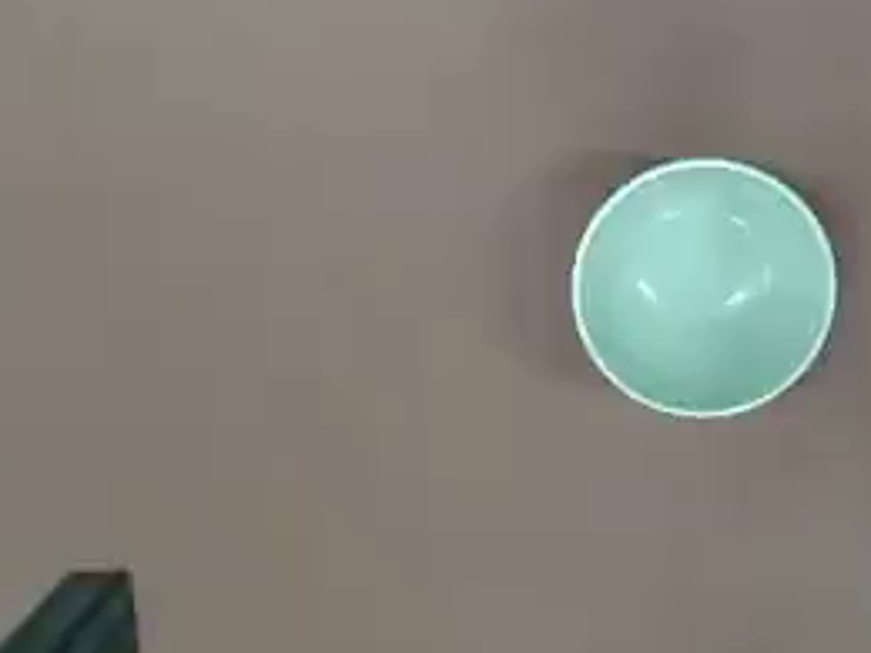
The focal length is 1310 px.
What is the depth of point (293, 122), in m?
0.638
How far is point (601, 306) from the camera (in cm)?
62.2
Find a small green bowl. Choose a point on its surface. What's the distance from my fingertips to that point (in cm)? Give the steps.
Where the fingertips would meet: pixel (526, 597), depth ≈ 15.6 cm
Small green bowl: pixel (705, 259), depth ≈ 63.4 cm
Forward = object depth - fingertip depth = 63.4 - 15.6 = 47.8 cm
Right of the fingertips ≈ 6.2 cm
Down from the fingertips ≈ -1.0 cm
Total distance = √(forward² + right² + down²) = √(47.8² + 6.2² + (-1.0)²) = 48.2 cm
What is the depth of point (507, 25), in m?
0.633
